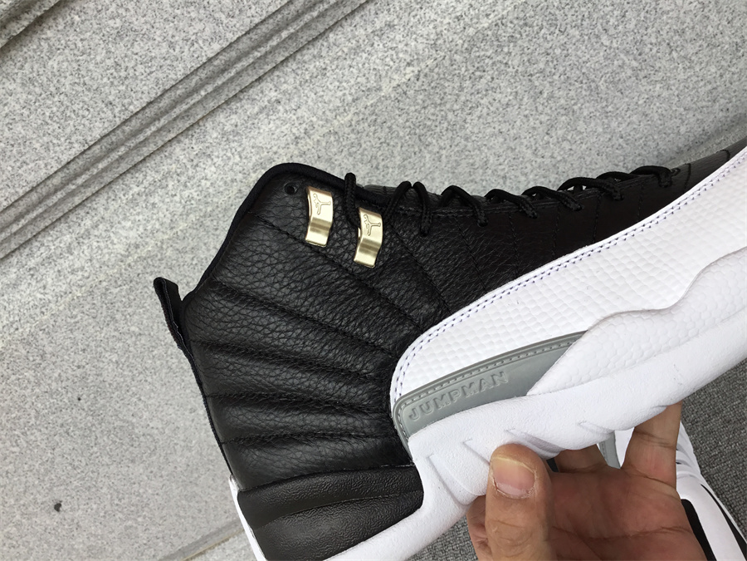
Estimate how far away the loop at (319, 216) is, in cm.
28.2
